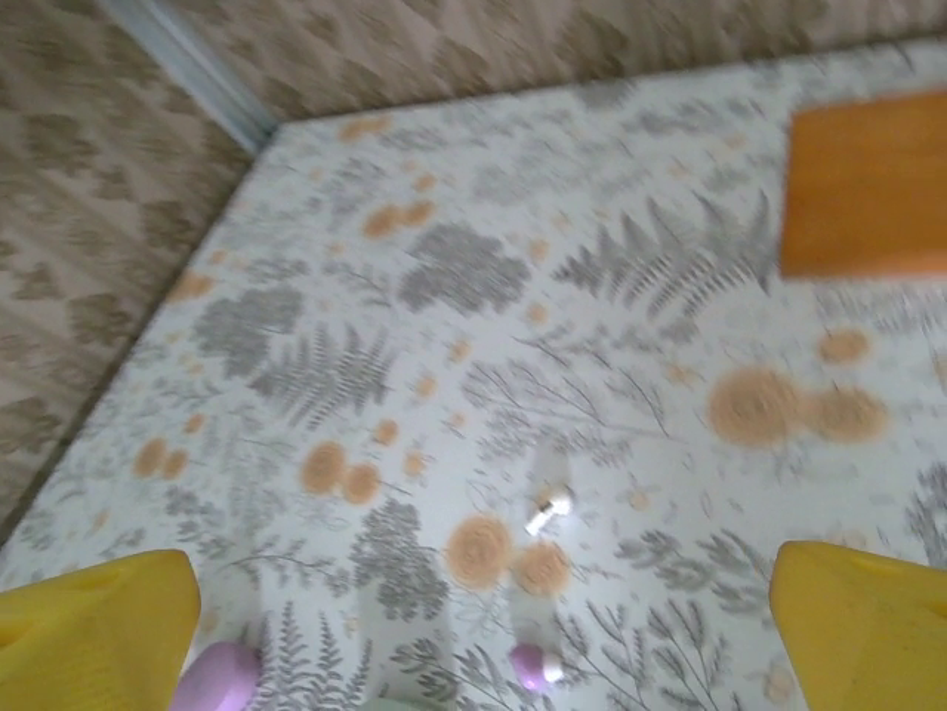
(1) To put the pink-lilac earbud at (527,667) at the whitish earbud at (549,513), which way in the frame must it move? Answer with up or down. Format: JSON
Solution: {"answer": "up"}
(2) To withdraw sideways from the pink-lilac earbud at (527,667), should the gripper move to the left or to the right? Format: JSON
Solution: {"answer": "left"}
(3) Is the gripper to the right or left of the whitish earbud at (549,513) in the image? Format: JSON
Solution: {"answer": "left"}
